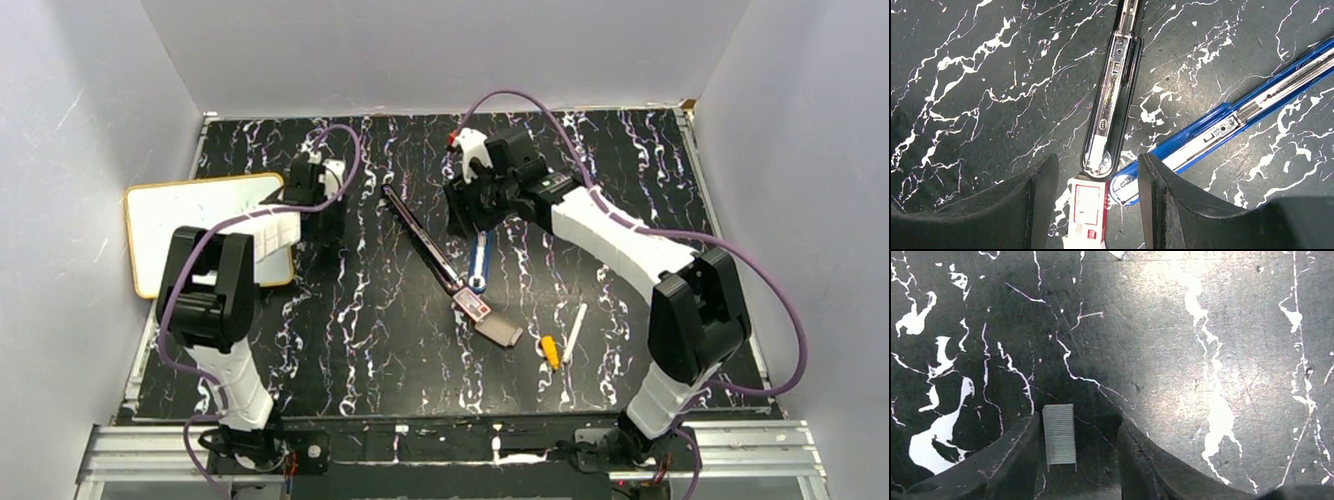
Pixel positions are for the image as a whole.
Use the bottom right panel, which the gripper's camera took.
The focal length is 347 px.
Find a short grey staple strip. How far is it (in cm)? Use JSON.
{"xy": [1059, 435], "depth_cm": 15.2}
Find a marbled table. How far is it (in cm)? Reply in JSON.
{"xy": [1228, 345], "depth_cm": 14.2}
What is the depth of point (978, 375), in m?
0.148
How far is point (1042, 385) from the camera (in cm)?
14.8
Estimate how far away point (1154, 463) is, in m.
0.092
